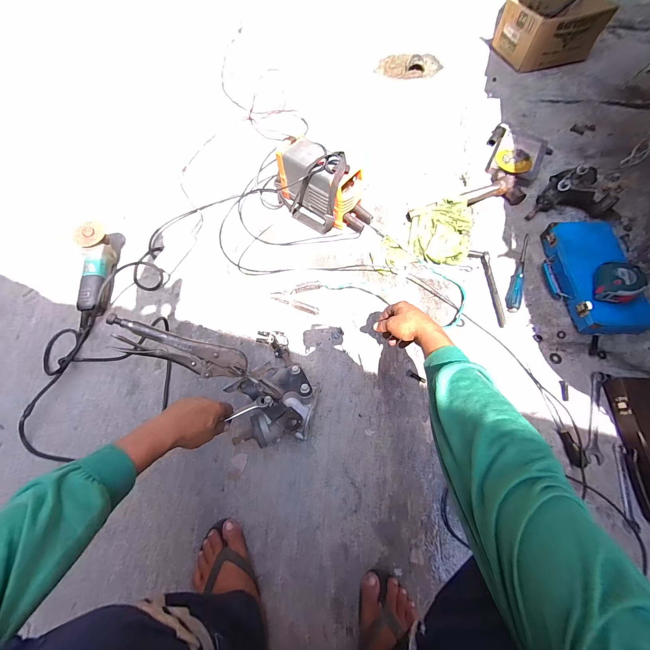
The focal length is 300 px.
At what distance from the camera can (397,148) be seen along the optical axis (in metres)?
1.12

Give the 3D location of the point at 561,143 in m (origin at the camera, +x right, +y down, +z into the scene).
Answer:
(0.856, -0.658, 1.069)

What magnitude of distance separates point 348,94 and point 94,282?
124.4 cm

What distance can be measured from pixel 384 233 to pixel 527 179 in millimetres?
487

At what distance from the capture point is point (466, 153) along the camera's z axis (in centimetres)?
105.3

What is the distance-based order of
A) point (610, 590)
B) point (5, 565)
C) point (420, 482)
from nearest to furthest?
point (610, 590)
point (5, 565)
point (420, 482)

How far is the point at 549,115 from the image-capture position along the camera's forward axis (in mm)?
1152

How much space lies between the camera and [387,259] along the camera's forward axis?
84.7 cm

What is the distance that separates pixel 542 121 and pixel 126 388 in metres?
1.68

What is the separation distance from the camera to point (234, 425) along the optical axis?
2.195 feet

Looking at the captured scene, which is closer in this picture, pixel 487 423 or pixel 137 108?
pixel 487 423

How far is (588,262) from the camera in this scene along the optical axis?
761 millimetres

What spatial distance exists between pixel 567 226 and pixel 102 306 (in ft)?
4.24

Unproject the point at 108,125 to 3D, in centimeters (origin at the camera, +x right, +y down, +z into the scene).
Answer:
(-98.2, -90.4, 133.8)

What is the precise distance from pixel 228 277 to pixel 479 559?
81.3 cm

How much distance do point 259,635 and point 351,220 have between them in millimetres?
913

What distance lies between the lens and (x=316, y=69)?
1.33 meters

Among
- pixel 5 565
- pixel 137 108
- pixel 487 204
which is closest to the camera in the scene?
pixel 5 565

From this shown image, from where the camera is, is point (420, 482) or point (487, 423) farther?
point (420, 482)

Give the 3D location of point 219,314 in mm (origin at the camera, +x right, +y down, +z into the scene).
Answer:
(-287, -29, 805)

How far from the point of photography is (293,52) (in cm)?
140.3

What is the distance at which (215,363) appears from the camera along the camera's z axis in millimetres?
506

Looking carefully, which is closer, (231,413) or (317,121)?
(231,413)
